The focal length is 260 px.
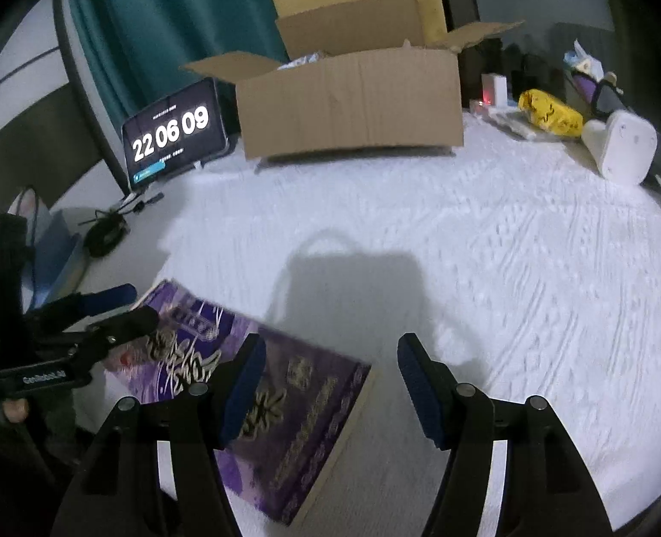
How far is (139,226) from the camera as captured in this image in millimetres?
336

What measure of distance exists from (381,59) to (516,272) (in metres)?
0.243

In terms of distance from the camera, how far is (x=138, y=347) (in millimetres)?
159

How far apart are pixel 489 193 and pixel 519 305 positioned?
4.85 inches

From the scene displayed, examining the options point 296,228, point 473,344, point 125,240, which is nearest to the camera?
point 473,344

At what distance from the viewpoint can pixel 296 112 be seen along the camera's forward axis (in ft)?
0.856

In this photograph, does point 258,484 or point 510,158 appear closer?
point 258,484

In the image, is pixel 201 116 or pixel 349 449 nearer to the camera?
pixel 349 449

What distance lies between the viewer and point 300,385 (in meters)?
0.126

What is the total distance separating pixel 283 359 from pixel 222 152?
17.14 inches

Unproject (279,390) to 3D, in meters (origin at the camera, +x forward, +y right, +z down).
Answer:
(0.125, -0.026, 0.063)

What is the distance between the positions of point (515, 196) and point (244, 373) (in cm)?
25.0

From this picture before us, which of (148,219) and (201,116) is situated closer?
(148,219)

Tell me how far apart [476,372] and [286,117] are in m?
0.302

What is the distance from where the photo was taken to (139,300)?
207 millimetres

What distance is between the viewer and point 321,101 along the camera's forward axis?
24.9 centimetres

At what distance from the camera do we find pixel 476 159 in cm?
25.1

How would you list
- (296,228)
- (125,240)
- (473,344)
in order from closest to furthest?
1. (473,344)
2. (296,228)
3. (125,240)

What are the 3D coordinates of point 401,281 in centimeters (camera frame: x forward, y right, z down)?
(16.4, 4.5, 0.9)

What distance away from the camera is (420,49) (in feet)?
0.639

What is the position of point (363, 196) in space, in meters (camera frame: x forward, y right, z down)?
(0.241, 0.031, -0.067)

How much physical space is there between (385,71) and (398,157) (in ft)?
0.344

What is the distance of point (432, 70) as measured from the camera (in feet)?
0.670
